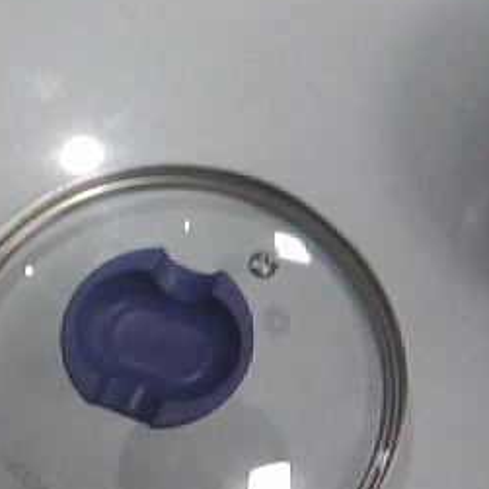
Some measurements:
Measure the width of the blue knob from the image. Give it in centimeters.
Answer: Somewhere near 6.0cm.
